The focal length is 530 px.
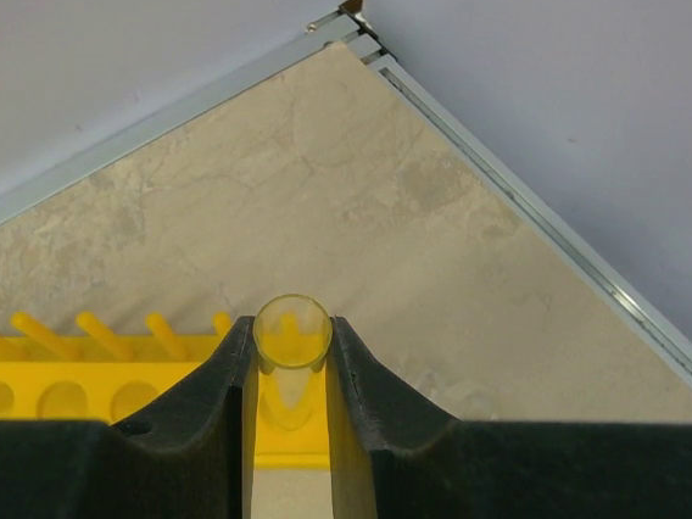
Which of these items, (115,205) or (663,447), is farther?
(115,205)

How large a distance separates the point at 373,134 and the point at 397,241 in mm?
91

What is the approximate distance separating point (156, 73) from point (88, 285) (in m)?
0.168

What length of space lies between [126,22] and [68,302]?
18.7 cm

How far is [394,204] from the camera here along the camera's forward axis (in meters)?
0.376

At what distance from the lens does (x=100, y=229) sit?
34.9cm

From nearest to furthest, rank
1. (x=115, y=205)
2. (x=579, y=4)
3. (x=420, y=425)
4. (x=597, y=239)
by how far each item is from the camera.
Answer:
(x=420, y=425) → (x=579, y=4) → (x=115, y=205) → (x=597, y=239)

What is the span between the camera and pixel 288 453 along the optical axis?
0.285m

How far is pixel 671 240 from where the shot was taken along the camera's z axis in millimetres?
362

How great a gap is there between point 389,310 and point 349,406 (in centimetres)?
25.2

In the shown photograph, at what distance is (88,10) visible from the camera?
315 mm

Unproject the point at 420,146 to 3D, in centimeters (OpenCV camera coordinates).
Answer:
(5.4, -8.3, 40.0)

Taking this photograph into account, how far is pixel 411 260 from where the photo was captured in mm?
359

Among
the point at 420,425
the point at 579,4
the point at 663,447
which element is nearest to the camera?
the point at 663,447

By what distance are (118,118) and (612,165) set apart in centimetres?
35.2

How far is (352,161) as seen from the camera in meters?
0.389

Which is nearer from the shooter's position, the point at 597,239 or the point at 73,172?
the point at 73,172

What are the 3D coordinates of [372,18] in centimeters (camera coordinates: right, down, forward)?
(2.2, -21.3, 47.8)

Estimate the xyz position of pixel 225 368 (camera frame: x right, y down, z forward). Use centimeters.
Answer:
(-2.4, 2.1, 10.2)

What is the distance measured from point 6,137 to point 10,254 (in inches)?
3.16

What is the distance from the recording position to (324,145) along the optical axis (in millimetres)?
393

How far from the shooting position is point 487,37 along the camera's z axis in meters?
0.390

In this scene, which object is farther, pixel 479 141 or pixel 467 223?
pixel 479 141
